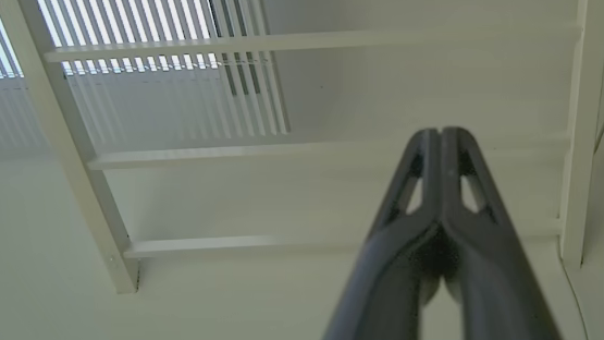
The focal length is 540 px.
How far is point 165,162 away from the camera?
93.9 centimetres

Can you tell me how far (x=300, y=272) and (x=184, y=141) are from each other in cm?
36.1

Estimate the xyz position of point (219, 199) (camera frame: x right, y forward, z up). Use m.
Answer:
(-0.151, 1.092, -0.054)

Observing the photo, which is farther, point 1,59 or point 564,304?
point 1,59

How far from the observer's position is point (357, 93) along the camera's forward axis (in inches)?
40.81

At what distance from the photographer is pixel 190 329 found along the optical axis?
1.068 metres

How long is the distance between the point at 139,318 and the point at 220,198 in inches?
10.05

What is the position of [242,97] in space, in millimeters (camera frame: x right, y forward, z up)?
(-111, 1060, 140)

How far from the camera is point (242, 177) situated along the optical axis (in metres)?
1.090

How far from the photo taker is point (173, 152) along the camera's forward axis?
93.3 cm

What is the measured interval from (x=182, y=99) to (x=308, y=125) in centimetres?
24.8

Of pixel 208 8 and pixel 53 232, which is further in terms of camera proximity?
pixel 53 232

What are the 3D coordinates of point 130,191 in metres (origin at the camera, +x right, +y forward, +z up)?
(-0.323, 1.137, -0.036)

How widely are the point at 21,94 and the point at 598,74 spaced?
114.2 cm

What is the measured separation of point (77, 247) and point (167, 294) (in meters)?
0.217

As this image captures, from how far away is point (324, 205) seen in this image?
103.9cm

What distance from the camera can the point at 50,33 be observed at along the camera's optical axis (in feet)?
2.839

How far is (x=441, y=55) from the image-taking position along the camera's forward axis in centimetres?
96.2

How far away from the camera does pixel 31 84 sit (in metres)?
0.879

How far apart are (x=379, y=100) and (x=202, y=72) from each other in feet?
1.108
